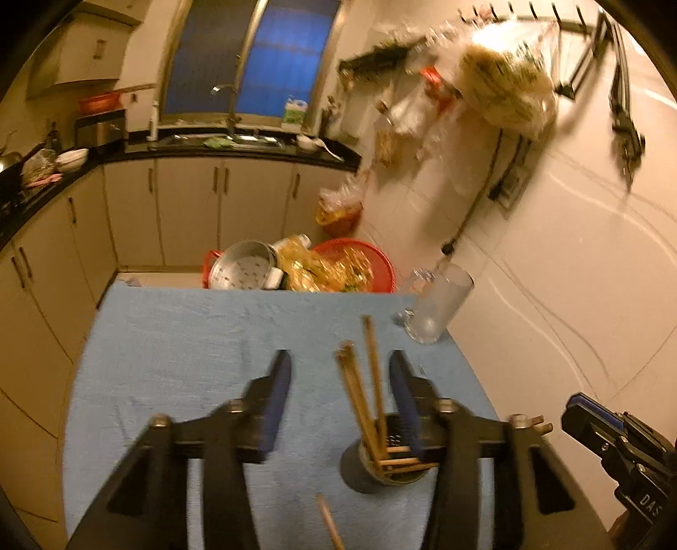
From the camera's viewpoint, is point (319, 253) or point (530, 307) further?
point (319, 253)

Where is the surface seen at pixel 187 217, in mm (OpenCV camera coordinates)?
(-812, -392, 1191)

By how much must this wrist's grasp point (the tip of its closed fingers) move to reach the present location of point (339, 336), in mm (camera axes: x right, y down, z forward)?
(4, 45, 313)

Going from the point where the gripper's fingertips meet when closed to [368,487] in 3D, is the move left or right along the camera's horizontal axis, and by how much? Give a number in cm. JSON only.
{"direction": "right", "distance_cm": 3.4}

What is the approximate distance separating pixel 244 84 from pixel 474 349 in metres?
1.933

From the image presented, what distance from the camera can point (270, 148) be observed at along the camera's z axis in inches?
46.37

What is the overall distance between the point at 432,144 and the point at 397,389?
2.048 ft

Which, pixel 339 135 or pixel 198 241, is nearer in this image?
pixel 198 241

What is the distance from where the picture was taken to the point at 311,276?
0.818 metres

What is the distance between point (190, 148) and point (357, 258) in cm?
97.2

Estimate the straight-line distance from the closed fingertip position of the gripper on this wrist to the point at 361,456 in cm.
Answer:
14.9

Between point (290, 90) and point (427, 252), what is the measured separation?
150.5 cm

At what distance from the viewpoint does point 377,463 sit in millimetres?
205

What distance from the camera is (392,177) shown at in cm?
97.1

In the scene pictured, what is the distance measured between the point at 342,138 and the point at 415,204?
946 mm

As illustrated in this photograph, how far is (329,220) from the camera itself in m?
1.188

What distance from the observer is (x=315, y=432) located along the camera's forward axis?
301 mm

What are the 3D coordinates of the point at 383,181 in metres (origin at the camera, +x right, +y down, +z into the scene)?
(0.198, -0.467, 1.038)

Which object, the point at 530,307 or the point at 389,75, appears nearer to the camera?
the point at 530,307

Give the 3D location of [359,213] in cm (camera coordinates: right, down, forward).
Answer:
(10.8, -37.8, 124.4)

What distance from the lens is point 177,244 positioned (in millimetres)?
1281

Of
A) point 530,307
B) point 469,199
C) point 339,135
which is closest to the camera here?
point 530,307

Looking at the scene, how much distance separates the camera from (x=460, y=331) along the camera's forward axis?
2.103ft

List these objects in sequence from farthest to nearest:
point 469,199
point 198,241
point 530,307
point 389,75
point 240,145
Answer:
point 198,241 > point 240,145 > point 389,75 > point 469,199 > point 530,307

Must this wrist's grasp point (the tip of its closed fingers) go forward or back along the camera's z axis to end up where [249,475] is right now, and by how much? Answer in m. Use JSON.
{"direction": "forward", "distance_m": 0.103}

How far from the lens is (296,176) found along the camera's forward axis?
122.0 cm

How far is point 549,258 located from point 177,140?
1.730m
